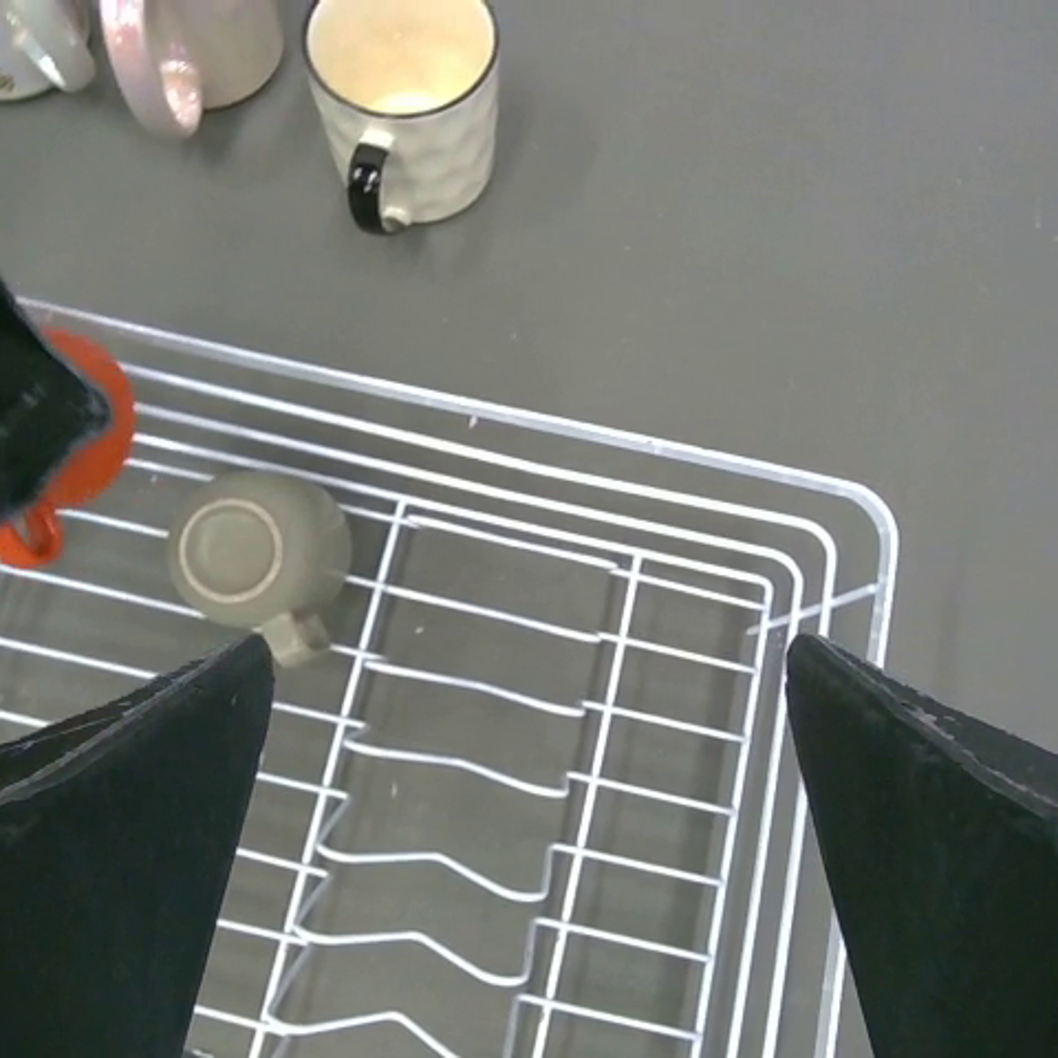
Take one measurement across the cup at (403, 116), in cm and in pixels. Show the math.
Physical size ~ 7.9 cm
Edge pixels: (322, 116), (494, 116)
Size in the image = 494 - 322 = 172 px
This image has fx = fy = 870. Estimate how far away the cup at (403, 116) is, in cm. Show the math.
Depth = focal length * physical size / size in the image = 870 * 7.9 / 172 = 40.0 cm
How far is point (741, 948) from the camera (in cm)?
37.0
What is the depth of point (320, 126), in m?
0.470
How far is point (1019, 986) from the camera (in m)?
0.078
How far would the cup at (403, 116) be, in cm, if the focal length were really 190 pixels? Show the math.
Depth = focal length * physical size / size in the image = 190 * 7.9 / 172 = 8.7 cm
